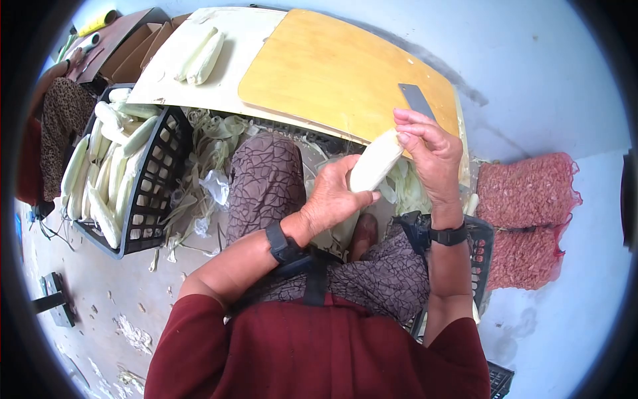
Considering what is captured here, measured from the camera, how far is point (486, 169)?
0.837 meters

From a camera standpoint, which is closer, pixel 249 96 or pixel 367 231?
pixel 249 96

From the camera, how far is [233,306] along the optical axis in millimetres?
260

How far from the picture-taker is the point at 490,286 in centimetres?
70.4

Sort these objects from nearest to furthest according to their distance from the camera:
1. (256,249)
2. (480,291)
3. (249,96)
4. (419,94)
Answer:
(256,249)
(249,96)
(419,94)
(480,291)

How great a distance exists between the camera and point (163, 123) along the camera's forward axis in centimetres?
35.3

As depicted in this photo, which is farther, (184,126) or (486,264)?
(486,264)

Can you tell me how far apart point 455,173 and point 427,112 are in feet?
1.167

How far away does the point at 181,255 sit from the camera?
1.724 feet

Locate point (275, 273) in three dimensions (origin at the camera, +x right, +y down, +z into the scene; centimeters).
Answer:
(-7.8, 11.3, 29.2)

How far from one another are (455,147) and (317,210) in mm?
190

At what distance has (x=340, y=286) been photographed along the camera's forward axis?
33.7cm

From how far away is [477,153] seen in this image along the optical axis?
88.7 cm

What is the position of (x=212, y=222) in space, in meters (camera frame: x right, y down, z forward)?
(-0.361, 0.071, 0.572)

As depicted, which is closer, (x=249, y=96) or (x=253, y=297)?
(x=253, y=297)

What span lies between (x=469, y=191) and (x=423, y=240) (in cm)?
86.7

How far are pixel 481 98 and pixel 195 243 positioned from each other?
1160mm

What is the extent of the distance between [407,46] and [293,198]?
0.621m

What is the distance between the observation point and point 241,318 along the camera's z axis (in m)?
0.208

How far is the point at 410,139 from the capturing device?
230 millimetres

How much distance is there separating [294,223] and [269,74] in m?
0.314

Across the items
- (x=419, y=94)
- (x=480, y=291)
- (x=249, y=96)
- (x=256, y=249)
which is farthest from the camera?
(x=480, y=291)

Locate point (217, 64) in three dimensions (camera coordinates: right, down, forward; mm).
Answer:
(-239, -296, 328)
